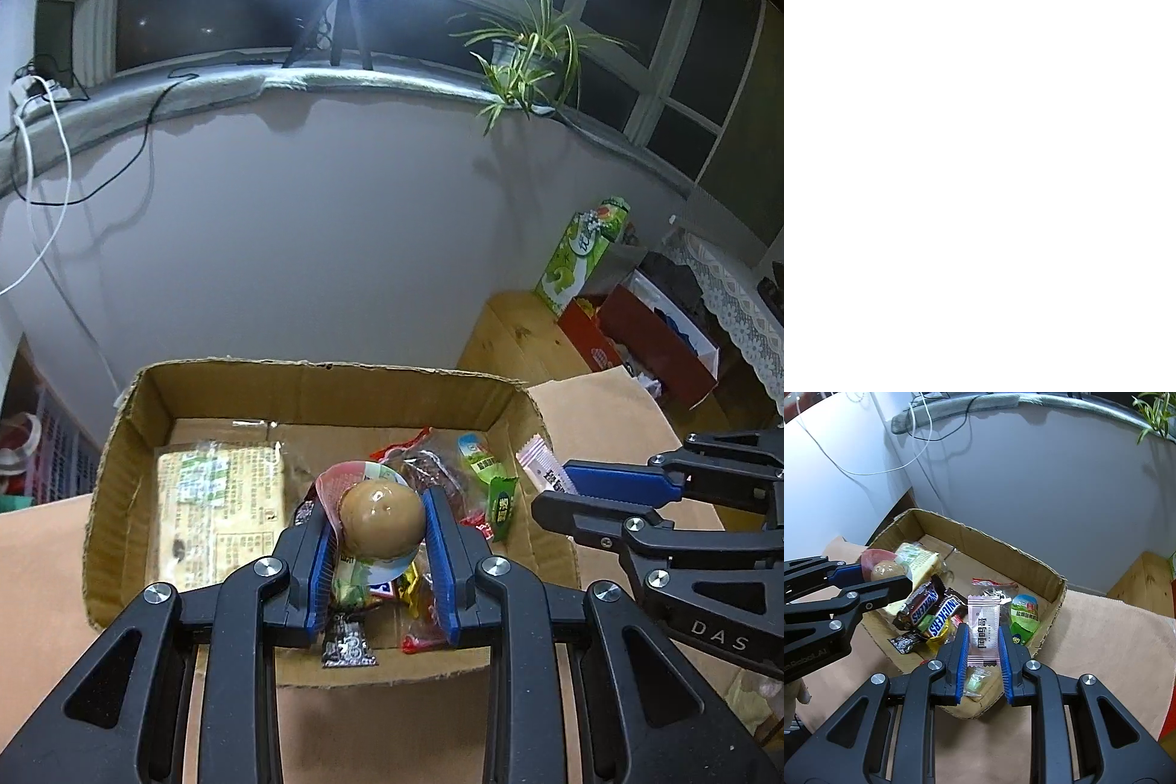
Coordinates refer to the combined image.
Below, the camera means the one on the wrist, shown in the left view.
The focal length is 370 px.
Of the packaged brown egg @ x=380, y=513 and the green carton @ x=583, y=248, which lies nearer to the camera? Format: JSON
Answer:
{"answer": "packaged brown egg"}
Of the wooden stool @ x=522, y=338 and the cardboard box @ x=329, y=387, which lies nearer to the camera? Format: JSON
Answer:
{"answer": "cardboard box"}
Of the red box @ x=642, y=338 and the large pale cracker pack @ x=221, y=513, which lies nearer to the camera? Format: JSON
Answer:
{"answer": "large pale cracker pack"}
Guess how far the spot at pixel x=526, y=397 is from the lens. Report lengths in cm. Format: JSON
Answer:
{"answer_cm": 23.7}
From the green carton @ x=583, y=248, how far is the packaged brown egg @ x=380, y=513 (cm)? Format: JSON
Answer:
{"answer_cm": 81.4}
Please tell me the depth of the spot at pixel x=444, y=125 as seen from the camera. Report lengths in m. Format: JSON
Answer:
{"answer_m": 0.445}
